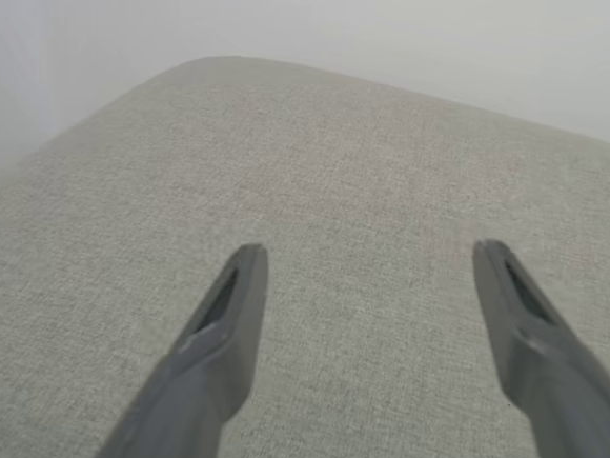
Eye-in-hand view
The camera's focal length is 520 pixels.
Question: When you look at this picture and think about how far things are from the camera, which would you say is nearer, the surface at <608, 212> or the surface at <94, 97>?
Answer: the surface at <608, 212>

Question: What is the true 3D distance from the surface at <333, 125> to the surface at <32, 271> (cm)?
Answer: 21.3 centimeters

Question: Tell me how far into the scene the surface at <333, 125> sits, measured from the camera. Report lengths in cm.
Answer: 38.0 centimeters

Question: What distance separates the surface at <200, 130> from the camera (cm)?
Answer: 36.8 centimeters

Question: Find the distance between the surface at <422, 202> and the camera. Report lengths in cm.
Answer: 31.6 centimeters

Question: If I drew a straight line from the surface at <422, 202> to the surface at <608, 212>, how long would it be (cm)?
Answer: 12.6 centimeters

